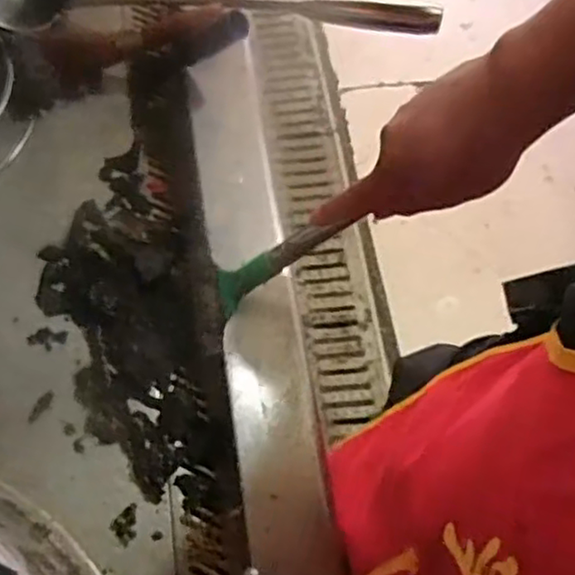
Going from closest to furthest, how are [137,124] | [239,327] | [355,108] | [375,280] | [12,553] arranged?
1. [12,553]
2. [239,327]
3. [137,124]
4. [375,280]
5. [355,108]

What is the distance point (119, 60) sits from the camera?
0.724 m

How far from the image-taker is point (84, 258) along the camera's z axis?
0.615 metres

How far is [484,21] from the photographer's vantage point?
1684 mm

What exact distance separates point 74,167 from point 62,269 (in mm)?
124

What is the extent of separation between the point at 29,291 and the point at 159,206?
0.156 meters

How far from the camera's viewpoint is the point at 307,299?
1.375m

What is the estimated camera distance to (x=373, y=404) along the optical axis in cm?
130.2

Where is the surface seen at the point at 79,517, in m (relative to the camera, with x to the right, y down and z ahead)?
(-0.179, 0.197, 0.544)

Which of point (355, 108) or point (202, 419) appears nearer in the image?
point (202, 419)

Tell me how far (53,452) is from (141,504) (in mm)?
90

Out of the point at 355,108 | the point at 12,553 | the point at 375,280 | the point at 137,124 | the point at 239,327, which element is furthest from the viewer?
the point at 355,108

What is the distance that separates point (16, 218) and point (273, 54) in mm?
1075

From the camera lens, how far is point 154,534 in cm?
55.0

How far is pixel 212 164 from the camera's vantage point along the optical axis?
633 mm

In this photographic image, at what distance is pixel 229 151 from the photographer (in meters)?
0.645

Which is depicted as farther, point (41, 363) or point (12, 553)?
point (41, 363)

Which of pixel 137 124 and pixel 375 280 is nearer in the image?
pixel 137 124

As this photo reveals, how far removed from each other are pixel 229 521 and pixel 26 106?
476 mm

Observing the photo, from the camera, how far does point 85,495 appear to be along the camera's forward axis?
1.813 feet

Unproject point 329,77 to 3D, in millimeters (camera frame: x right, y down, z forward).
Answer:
(87, -484, 1581)

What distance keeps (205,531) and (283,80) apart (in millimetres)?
1234

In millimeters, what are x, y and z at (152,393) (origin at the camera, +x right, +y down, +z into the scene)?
(-125, 98, 590)
